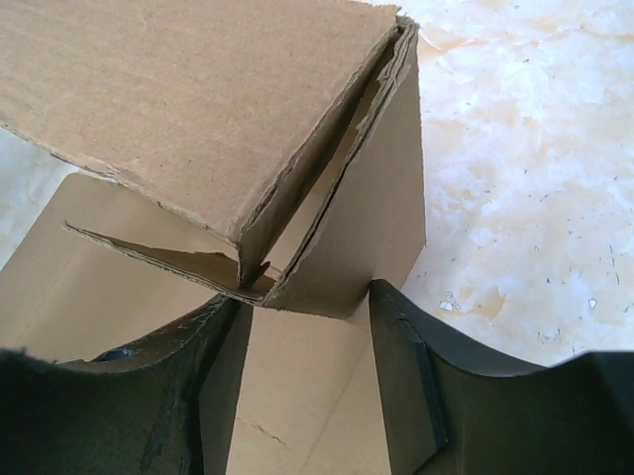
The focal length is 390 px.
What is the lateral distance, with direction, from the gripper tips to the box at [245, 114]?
Left: 1.2 centimeters
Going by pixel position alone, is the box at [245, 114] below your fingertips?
No
